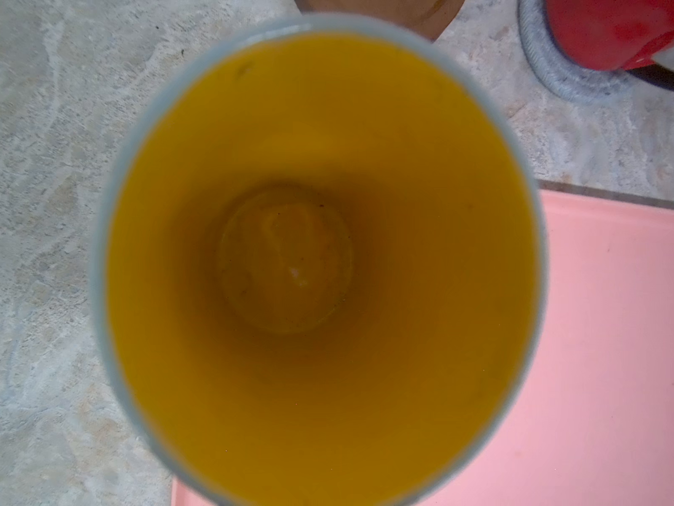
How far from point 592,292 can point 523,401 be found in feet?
0.279

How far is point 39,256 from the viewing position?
0.131 metres

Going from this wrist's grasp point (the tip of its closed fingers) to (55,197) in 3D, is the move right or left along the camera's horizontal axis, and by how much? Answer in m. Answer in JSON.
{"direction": "left", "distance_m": 0.135}

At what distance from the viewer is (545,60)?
0.201 m

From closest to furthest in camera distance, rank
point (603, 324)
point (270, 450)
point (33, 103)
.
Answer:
point (270, 450), point (33, 103), point (603, 324)

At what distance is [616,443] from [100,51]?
0.409 metres

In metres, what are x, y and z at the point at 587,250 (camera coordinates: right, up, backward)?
(0.167, 0.000, -0.217)

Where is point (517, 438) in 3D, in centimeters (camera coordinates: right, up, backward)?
(12.4, -12.1, -20.9)

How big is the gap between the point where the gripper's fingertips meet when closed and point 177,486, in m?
0.118

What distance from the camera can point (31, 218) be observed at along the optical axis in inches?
5.11

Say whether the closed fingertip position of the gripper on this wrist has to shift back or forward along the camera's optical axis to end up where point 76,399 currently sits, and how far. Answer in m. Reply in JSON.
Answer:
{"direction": "forward", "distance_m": 0.046}

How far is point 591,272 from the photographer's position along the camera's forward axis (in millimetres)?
218

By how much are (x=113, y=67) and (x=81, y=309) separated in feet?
0.401

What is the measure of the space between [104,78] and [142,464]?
202 mm

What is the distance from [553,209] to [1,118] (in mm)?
321

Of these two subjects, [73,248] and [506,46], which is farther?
[506,46]

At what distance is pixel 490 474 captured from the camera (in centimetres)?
20.4

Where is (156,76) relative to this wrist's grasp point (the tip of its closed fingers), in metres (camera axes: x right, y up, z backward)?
(-0.084, 0.145, -0.056)

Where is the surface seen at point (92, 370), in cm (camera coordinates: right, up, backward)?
(-13.7, -6.1, -13.8)

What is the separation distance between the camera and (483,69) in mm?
197

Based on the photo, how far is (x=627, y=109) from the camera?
22.5cm

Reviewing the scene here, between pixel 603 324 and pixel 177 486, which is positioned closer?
pixel 177 486

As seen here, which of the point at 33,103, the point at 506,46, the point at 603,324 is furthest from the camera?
the point at 603,324

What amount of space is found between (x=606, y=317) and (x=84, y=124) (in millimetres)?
348

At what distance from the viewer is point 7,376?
0.416 feet

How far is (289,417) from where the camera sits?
0.075 meters

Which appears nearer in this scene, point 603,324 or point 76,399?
point 76,399
